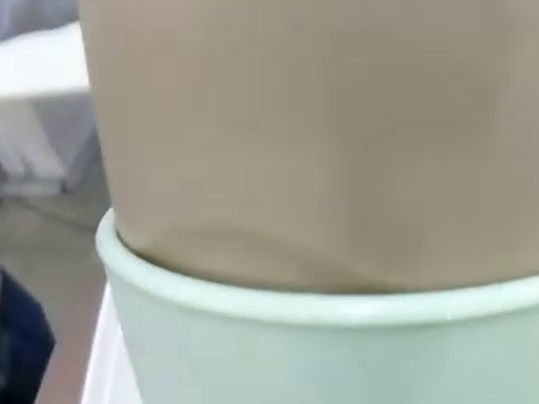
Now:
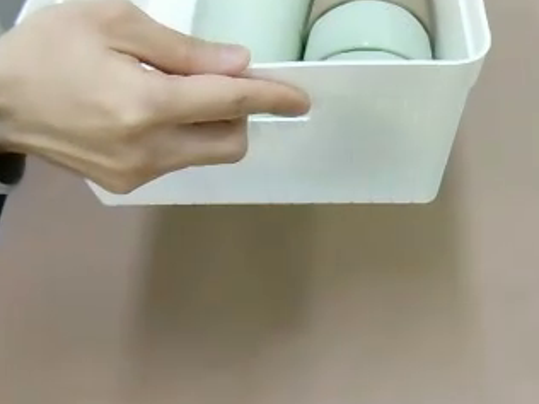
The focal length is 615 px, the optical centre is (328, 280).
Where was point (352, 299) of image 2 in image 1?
out of view
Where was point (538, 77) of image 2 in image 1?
out of view
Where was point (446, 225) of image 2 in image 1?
out of view
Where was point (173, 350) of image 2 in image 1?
out of view
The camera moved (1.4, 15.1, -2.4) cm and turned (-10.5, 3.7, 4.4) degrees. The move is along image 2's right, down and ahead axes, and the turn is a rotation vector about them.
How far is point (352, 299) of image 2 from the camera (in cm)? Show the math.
In image 1: out of view, so can't triangulate
Estimated depth ≈ 52.0 cm
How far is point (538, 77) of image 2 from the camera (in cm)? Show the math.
In image 1: out of view, so can't triangulate
Estimated depth ≈ 61.2 cm
